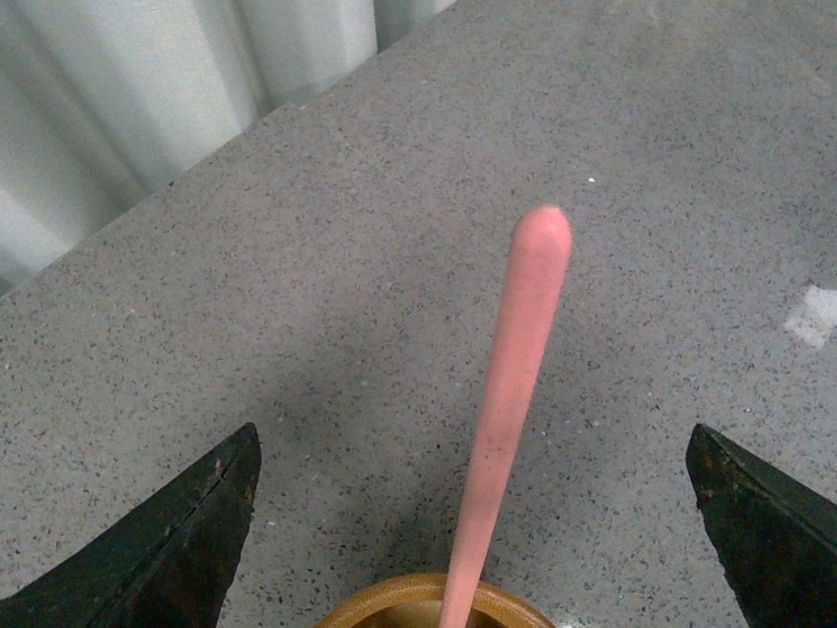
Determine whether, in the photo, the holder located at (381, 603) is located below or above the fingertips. The holder located at (381, 603) appears below the fingertips in the photo.
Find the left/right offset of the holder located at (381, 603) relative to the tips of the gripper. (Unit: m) 0.017 m left, roughly.
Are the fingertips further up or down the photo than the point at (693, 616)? The fingertips are further up in the photo.
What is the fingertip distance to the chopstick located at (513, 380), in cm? Estimated at 2.4 cm.
